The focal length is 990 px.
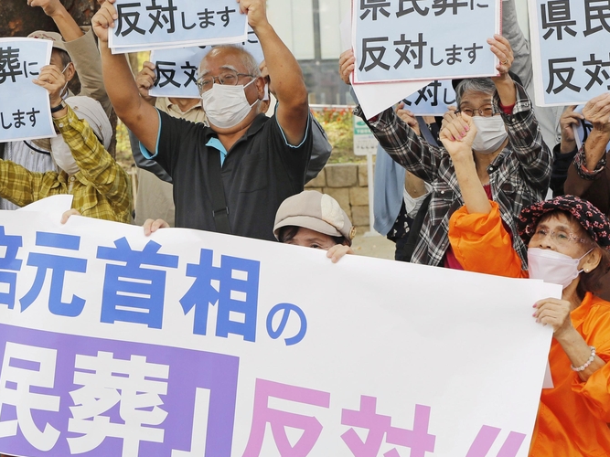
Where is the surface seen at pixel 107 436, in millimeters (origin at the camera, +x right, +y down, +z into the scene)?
(-649, 684, 3249)

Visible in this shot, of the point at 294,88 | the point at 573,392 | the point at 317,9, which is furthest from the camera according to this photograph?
the point at 317,9

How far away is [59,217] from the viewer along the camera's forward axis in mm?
3333

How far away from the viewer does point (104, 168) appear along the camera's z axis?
13.2 feet

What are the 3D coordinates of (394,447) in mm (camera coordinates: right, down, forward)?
(270, 660, 2983)

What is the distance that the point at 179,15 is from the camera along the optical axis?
12.1 ft

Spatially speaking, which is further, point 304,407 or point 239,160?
point 239,160

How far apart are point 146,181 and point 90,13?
70.1 inches

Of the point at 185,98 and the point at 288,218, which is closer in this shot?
the point at 288,218

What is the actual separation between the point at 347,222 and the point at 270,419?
0.72m

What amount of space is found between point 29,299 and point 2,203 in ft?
4.45

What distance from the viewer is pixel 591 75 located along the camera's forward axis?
3.39m

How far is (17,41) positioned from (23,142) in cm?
67

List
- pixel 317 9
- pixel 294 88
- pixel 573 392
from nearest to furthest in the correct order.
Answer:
1. pixel 573 392
2. pixel 294 88
3. pixel 317 9

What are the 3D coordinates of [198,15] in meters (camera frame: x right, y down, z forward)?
(-0.39, -0.79, 3.68)

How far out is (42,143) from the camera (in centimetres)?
444

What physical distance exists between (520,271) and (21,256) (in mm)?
1689

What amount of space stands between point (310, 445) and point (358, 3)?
1.58 m

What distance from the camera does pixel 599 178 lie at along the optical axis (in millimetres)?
3611

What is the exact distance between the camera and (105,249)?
10.8 ft

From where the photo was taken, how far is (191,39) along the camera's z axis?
12.0 ft

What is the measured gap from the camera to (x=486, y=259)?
3.22 m

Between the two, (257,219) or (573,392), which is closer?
(573,392)
